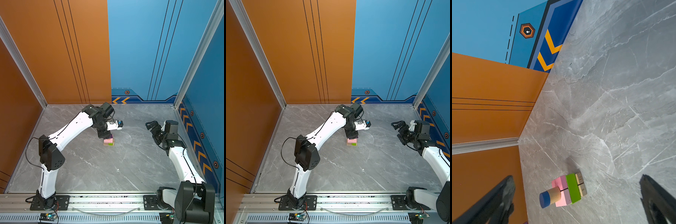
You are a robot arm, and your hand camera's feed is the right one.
How long is a straight line from the fingertips to the tan cylinder at 555,194? Roughly is fine.
Answer: roughly 10 inches
